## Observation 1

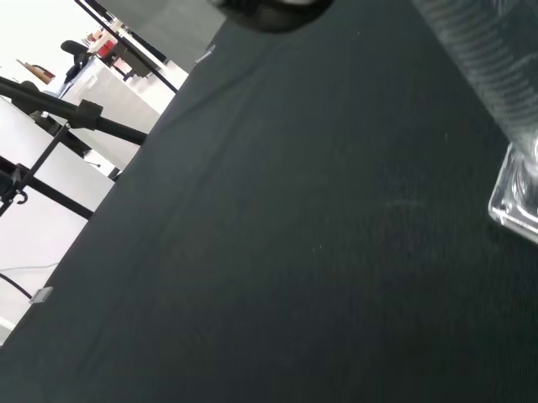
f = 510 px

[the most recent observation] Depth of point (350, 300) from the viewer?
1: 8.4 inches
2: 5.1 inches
1
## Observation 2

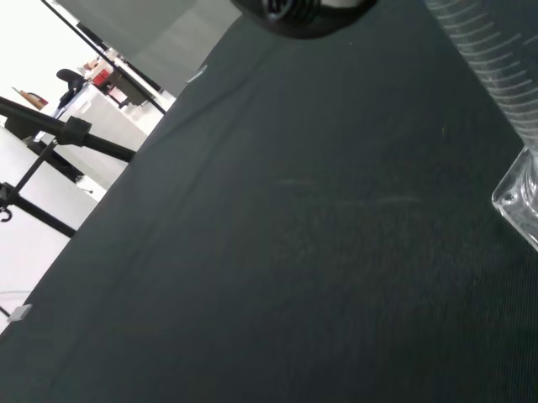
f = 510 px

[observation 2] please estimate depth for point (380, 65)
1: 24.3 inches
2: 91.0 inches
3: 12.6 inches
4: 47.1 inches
3
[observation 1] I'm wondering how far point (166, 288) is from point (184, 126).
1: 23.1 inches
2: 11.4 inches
2
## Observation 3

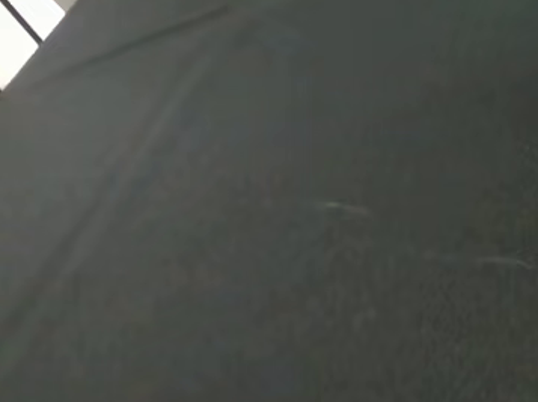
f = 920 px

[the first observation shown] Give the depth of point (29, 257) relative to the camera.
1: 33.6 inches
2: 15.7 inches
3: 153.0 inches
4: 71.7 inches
4
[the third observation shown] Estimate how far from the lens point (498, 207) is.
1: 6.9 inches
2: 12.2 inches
2
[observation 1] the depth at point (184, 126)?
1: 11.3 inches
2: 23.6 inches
2
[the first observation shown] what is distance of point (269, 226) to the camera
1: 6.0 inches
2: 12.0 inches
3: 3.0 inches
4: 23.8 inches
2
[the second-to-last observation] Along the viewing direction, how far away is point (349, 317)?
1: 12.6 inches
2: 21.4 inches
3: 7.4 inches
3
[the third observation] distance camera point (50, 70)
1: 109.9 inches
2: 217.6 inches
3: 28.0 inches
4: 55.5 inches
3
